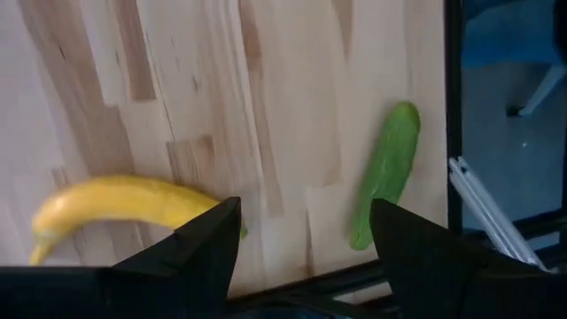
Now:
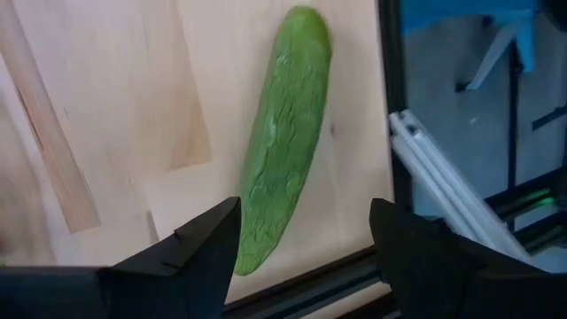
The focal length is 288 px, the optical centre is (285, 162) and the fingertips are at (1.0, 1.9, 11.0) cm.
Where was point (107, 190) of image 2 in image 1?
[289, 196]
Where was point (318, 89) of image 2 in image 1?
[410, 149]
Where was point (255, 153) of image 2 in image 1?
[372, 181]
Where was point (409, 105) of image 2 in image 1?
[463, 152]
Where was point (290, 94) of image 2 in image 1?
[395, 150]
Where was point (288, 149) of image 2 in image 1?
[391, 180]
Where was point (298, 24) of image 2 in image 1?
[402, 113]
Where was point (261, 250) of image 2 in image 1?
[370, 236]
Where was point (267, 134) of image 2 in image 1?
[381, 171]
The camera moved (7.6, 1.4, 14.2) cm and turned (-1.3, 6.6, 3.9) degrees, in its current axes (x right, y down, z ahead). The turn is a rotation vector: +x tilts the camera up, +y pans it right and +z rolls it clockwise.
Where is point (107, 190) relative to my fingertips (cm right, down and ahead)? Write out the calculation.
Match in image 1: (289, 196)
Lens distortion: small
With the camera's turn undone = (289, 196) rotated by (1.3, -6.6, -3.9) degrees = (258, 190)
Shift in x = 258 - 107 = 151 px
Pixels from centre = 258 - 285 = -27 px
Depth = (focal length · move right - pixels from centre · move ahead) / shift = (288 · 7.6 - (-27) · 14.2) / 151 = (2188.8 - (-383.4)) / 151 = 2572.2 / 151 = 17.0 cm
Right of the camera = (x - centre x) · depth / focal length = (107 - 285) · 17.0 / 288 = -10.5 cm
Down from the camera = (y - centre y) · depth / focal length = (190 - 162) · 17.0 / 288 = 1.7 cm
Offset = (right, down, depth) - fingertips = (-10.5, 1.7, 17.0) - (1.0, 1.9, 11.0) = (-11.5, -0.2, 6.0) cm
If I closed now, would that point be between the fingertips? no
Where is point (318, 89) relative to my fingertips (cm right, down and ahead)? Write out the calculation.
Match in image 1: (410, 149)
Lens distortion: small
With the camera's turn undone = (410, 149) rotated by (1.3, -6.6, -3.9) degrees = (371, 136)
Shift in x = 371 - 318 = 53 px
Pixels from centre = 371 - 285 = 86 px
Depth = (focal length · move right - pixels from centre · move ahead) / shift = (288 · 7.6 - 86 · 14.2) / 53 = (2188.8 - 1221.2) / 53 = 967.6 / 53 = 18.3 cm
Right of the camera = (x - centre x) · depth / focal length = (318 - 285) · 18.3 / 288 = 2.1 cm
Down from the camera = (y - centre y) · depth / focal length = (89 - 162) · 18.3 / 288 = -4.6 cm
Offset = (right, down, depth) - fingertips = (2.1, -4.6, 18.3) - (1.0, 1.9, 11.0) = (1.1, -6.5, 7.3) cm
If I closed now, would that point be between the fingertips? no
